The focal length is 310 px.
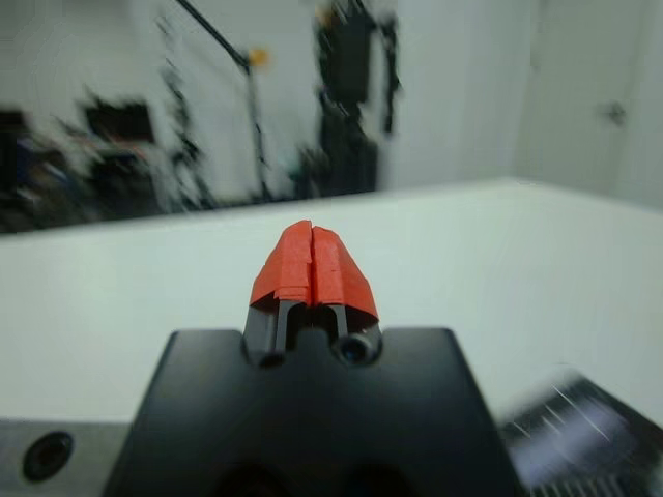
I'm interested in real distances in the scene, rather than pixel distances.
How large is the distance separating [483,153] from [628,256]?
2511mm

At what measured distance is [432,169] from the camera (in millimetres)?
2508

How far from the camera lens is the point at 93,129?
270.1cm

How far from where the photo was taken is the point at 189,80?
254.4 centimetres

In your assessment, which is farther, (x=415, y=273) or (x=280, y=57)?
(x=280, y=57)

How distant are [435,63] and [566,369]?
2.562 meters

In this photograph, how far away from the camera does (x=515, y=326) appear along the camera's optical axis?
26.1 cm

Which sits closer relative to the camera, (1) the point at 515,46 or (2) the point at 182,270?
(2) the point at 182,270

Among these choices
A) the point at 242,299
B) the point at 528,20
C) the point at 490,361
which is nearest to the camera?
the point at 490,361

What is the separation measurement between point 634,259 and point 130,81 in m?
3.684

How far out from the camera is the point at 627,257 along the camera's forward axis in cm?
37.8

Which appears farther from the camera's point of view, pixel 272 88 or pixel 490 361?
pixel 272 88

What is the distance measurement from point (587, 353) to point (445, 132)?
8.401 ft

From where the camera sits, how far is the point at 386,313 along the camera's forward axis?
0.285 metres

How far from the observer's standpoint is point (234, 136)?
2780 millimetres

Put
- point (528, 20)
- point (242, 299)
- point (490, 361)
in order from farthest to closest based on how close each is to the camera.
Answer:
point (528, 20) → point (242, 299) → point (490, 361)

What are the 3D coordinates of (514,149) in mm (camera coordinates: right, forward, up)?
(1651, 2546, 918)

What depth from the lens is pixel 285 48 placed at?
2572 millimetres

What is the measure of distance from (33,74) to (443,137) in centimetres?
363.7

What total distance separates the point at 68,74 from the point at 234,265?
3631mm

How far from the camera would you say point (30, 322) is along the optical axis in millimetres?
287

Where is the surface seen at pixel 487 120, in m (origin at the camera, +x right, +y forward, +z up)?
(1.357, 2.417, 1.096)

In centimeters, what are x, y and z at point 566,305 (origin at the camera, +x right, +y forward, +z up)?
(23.5, 28.6, -4.1)
